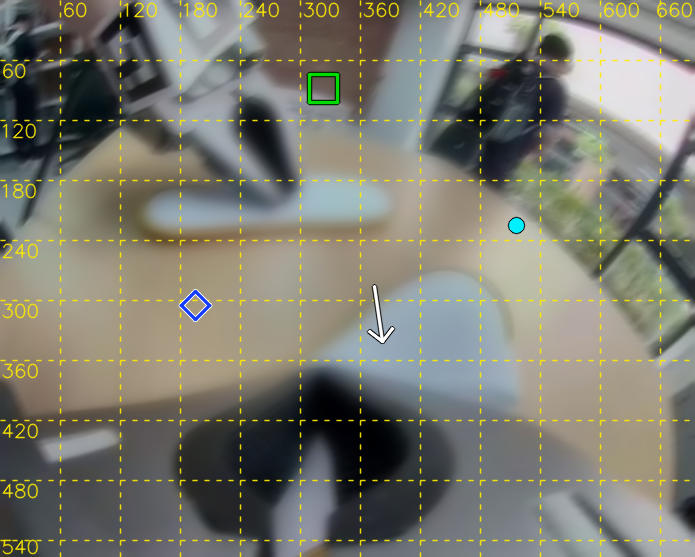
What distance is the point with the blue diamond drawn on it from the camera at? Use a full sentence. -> From where the picture was taken, the point with the blue diamond drawn on it is about 123 millimetres away.
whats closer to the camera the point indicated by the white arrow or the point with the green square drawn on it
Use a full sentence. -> Between the point indicated by the white arrow and the point with the green square drawn on it, the one that comes first in depth is the point indicated by the white arrow.
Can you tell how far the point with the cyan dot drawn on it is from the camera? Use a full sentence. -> The point with the cyan dot drawn on it is at a depth of 454 millimetres.
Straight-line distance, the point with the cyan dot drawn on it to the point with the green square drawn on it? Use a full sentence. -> As the crow flies, the point with the cyan dot drawn on it to the point with the green square drawn on it is 3365 millimetres.
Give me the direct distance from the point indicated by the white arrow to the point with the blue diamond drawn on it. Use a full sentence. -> The segment joining the point indicated by the white arrow and the point with the blue diamond drawn on it has a length of 123 millimetres.
